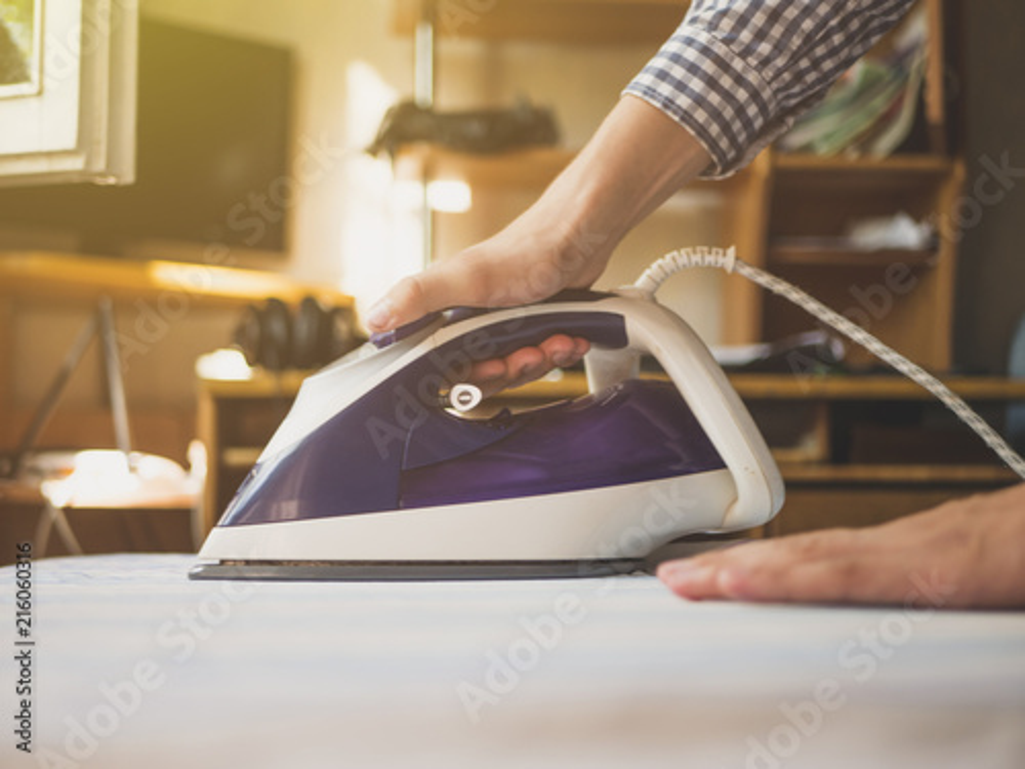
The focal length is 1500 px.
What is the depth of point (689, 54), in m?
0.771
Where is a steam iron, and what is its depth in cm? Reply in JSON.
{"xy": [503, 466], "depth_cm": 74.3}
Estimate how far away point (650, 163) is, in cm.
79.5
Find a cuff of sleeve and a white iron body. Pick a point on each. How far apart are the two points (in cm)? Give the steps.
Cuff of sleeve: pixel (708, 97), depth ≈ 77.7 cm
White iron body: pixel (529, 511), depth ≈ 72.7 cm
Difference in the image plane ≈ 23.0 cm
Depth difference = 77.7 - 72.7 = 5.0 cm
Straight-line distance = √(difference in the image plane² + depth difference²) = √(23.0² + 5.0²) = 23.5 cm
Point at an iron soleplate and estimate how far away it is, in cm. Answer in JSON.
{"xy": [411, 571], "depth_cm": 71.5}
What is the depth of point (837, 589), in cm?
62.0
